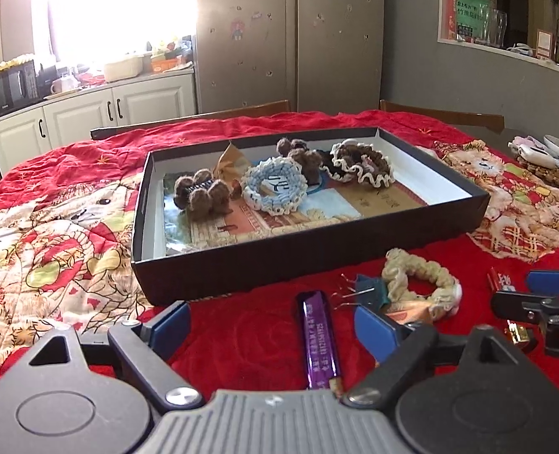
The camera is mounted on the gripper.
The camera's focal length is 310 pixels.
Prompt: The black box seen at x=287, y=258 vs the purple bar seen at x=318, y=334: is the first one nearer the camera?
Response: No

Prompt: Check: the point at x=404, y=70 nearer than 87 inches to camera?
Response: Yes

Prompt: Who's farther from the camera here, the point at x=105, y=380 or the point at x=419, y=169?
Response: The point at x=419, y=169

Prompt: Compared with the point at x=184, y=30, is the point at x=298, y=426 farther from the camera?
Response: No

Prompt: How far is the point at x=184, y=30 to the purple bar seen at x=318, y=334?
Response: Approximately 80.5 inches

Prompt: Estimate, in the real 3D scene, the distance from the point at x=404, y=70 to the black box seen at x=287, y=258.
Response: Approximately 59.3 inches

